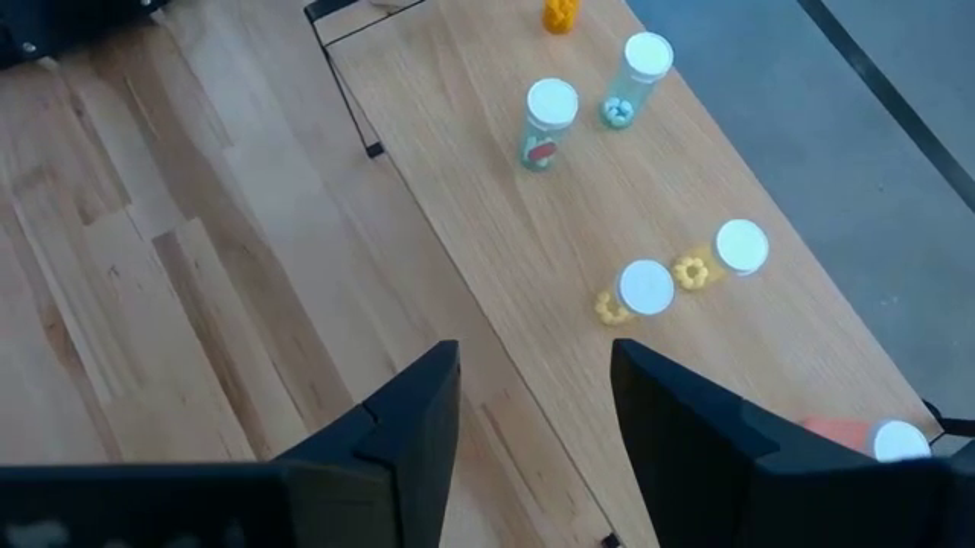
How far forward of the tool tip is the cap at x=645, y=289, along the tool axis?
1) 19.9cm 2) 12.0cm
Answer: 2
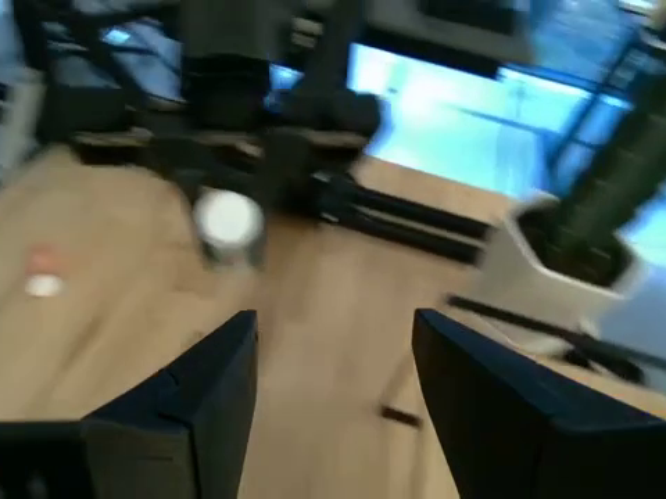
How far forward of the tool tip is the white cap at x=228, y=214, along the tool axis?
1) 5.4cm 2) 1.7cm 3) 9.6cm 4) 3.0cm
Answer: 3
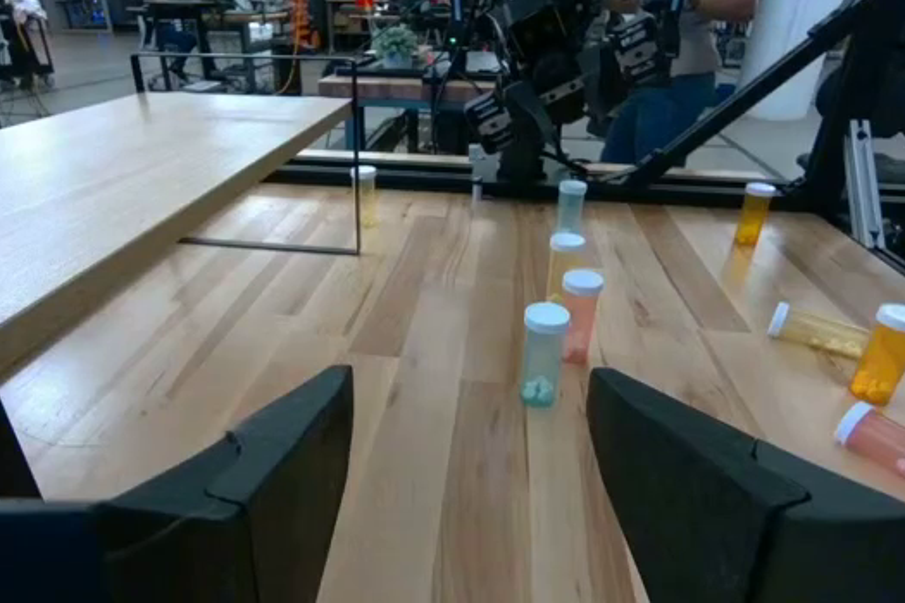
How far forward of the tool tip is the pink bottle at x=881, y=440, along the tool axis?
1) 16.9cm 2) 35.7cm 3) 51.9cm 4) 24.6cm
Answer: 1
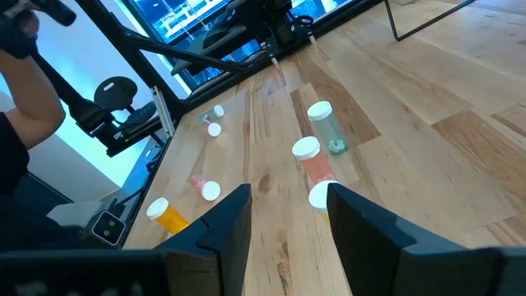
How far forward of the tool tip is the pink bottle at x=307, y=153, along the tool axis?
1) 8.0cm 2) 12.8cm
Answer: 2
